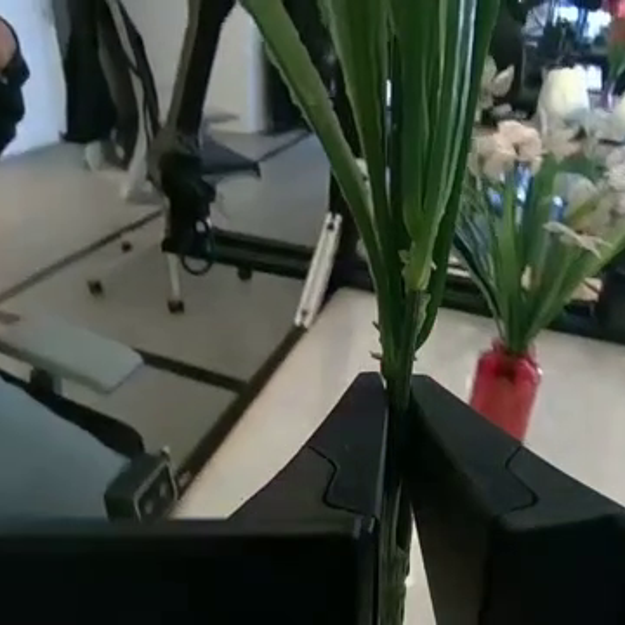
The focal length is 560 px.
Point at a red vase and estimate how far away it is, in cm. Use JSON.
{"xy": [502, 386], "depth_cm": 43.6}
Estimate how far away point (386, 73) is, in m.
0.086
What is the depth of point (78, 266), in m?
2.464
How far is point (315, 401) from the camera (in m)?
0.567
